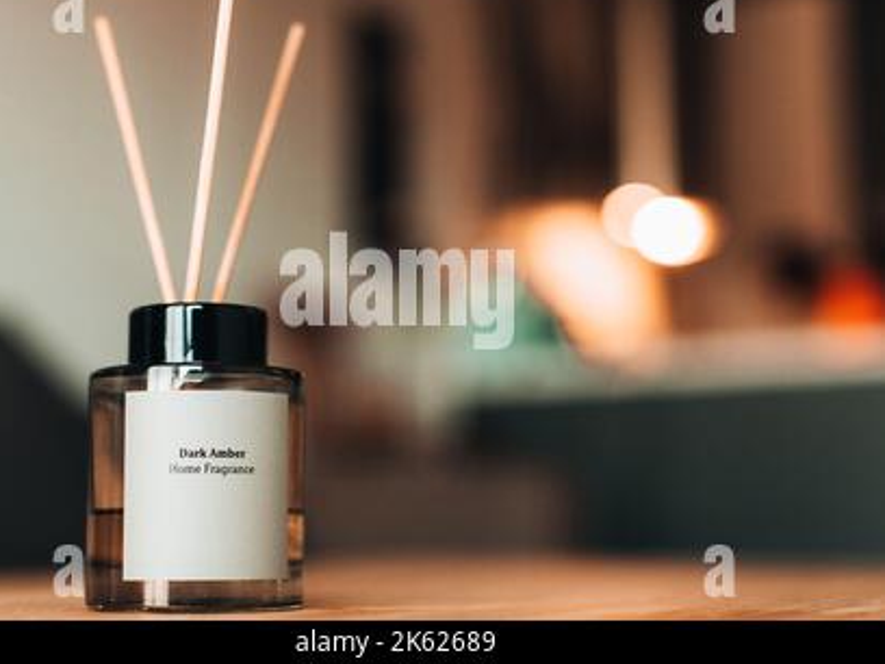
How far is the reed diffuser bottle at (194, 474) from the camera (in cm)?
72.4
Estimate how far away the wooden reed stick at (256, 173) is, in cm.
75.1
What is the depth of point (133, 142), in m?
0.769
